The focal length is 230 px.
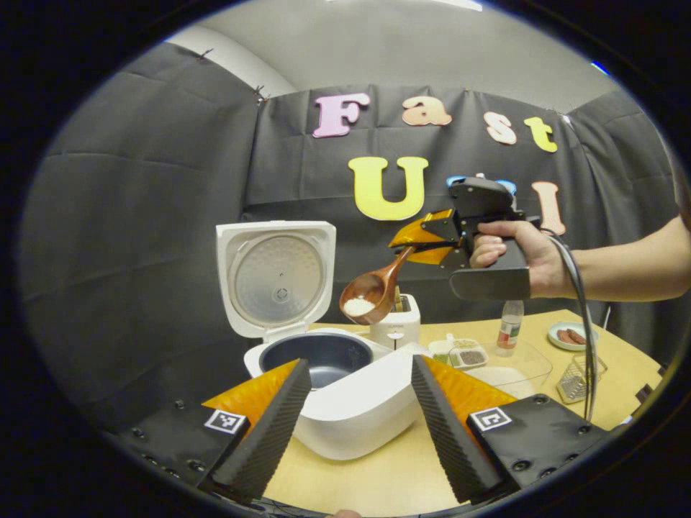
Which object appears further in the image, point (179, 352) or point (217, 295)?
point (217, 295)

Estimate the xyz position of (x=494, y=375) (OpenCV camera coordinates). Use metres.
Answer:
(0.373, 0.339, 0.420)

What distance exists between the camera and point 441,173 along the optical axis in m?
0.895

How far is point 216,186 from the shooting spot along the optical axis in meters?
0.847

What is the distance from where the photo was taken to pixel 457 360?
0.549m

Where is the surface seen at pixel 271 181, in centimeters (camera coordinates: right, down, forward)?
(-35.4, -41.6, 99.7)

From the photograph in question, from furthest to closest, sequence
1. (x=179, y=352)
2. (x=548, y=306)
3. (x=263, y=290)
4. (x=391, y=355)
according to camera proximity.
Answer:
(x=548, y=306) > (x=179, y=352) > (x=263, y=290) > (x=391, y=355)

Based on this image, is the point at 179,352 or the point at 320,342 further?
the point at 179,352

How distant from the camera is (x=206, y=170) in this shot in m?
0.783

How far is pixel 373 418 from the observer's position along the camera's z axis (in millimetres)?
215

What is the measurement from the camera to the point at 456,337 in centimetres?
70.2

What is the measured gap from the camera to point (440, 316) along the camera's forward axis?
3.093 ft

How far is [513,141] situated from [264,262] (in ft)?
4.246

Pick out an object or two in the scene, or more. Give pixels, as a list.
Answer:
- wooden spoon (370, 291)
- open rice cooker (335, 381)

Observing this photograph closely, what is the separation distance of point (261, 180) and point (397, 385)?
108.1cm

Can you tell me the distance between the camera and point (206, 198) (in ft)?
2.655

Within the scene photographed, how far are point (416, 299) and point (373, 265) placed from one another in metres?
0.254

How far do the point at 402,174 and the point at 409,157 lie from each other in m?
0.097
